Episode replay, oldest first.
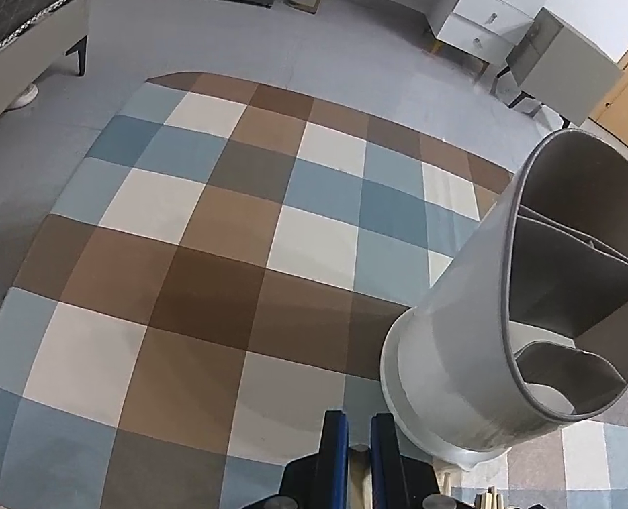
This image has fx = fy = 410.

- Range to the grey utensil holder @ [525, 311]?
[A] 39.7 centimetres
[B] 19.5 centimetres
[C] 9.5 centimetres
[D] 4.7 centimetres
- B
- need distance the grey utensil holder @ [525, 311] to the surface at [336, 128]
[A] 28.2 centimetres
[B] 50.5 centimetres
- A
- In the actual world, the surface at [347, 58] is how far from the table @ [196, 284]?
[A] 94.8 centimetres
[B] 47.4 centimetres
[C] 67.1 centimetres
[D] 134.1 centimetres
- D
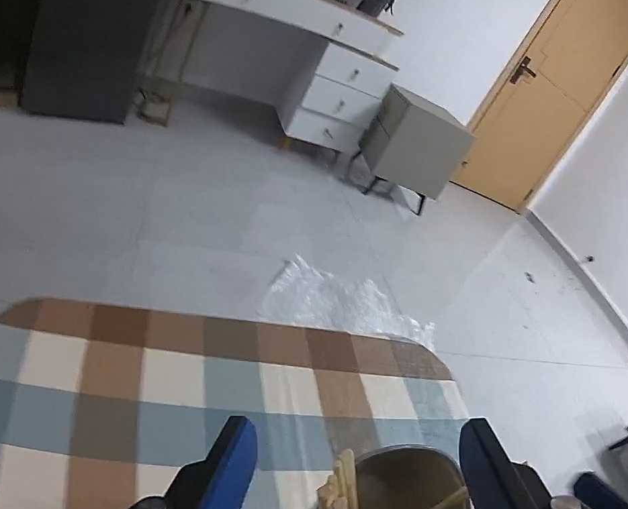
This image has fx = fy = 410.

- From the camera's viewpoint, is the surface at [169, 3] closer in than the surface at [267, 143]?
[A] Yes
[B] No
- A
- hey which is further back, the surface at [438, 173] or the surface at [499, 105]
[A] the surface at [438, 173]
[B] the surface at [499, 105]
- B
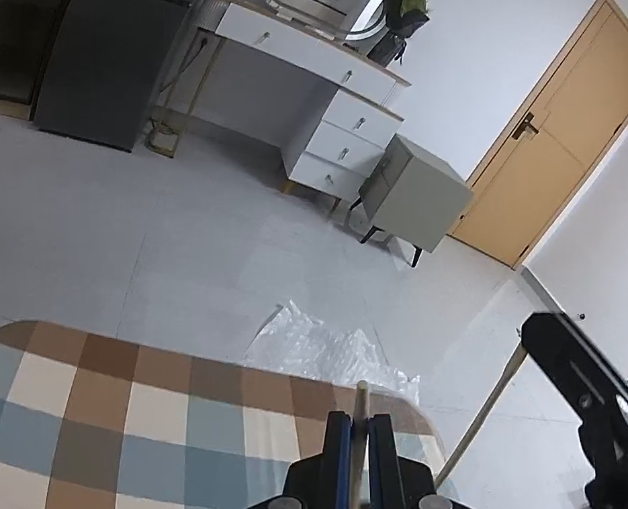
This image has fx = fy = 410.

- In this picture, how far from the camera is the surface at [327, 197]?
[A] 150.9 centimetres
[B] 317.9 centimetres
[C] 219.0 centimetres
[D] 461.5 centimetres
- C
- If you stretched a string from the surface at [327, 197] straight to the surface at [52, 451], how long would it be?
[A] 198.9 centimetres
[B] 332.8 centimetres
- A
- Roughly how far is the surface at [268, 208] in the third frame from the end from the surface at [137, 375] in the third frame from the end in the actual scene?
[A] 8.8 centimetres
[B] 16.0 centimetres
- B
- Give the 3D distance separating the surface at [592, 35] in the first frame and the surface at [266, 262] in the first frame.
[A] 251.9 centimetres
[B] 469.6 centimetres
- A
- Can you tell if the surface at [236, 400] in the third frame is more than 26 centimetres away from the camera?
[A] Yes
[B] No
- A
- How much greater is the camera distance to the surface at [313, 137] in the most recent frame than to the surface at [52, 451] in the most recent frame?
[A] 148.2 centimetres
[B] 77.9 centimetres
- A
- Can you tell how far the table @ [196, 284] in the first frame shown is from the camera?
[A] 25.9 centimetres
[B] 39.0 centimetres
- A
